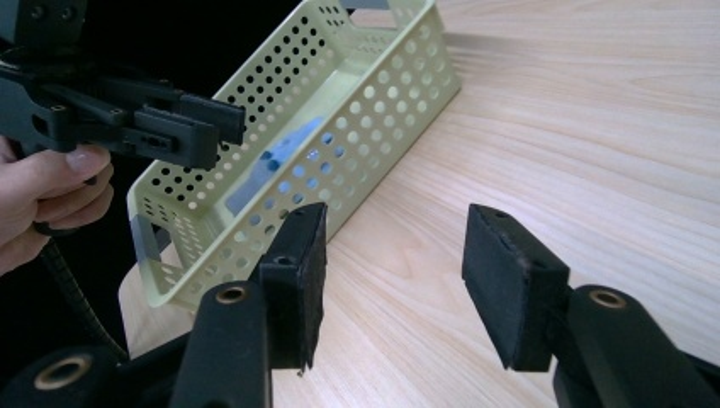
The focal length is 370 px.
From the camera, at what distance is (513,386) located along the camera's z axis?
0.600 ft

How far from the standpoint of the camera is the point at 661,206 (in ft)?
0.61

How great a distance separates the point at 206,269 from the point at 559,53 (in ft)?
0.99

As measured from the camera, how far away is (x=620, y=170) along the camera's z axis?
0.21m

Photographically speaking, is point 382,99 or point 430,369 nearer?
point 430,369

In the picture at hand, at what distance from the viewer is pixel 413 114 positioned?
295mm

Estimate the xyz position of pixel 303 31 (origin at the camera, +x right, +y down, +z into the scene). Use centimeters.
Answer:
(-6.2, -19.5, 41.3)

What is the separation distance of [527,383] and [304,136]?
0.29 metres

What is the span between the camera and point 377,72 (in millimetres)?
257

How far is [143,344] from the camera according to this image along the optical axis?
375 millimetres

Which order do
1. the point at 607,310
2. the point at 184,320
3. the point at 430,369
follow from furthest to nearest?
the point at 184,320 → the point at 430,369 → the point at 607,310

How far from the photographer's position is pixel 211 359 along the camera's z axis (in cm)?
5.3

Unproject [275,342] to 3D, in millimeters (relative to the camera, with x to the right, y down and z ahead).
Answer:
(-17, 28, 75)

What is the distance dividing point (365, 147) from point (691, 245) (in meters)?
0.20

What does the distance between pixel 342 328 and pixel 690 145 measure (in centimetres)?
23.0

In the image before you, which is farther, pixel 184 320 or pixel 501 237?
pixel 184 320

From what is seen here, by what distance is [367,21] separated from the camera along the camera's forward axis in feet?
1.57

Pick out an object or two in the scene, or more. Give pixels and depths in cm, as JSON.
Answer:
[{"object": "basket wall", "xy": [374, 109], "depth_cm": 27.1}]
